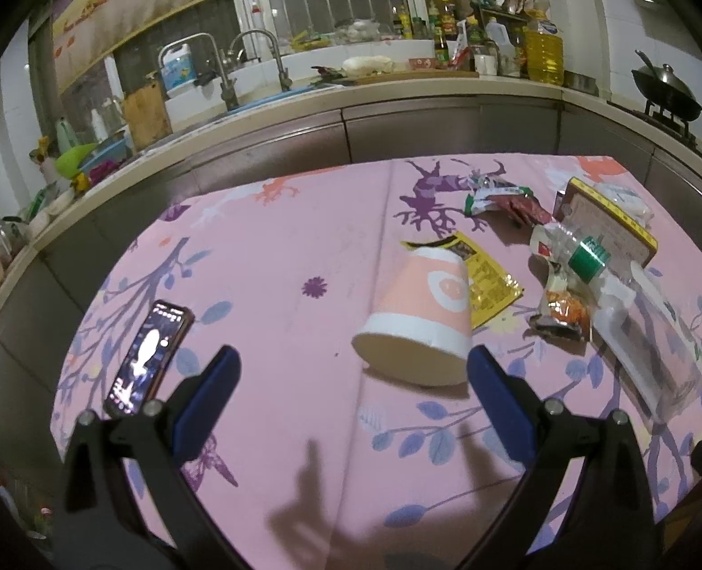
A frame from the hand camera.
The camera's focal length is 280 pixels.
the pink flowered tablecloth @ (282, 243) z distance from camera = 0.33 metres
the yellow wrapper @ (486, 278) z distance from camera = 0.22 metres
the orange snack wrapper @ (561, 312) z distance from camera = 0.17 metres
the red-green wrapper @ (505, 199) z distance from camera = 0.24 metres
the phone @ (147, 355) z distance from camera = 0.23 metres
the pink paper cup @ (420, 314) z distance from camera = 0.16 metres
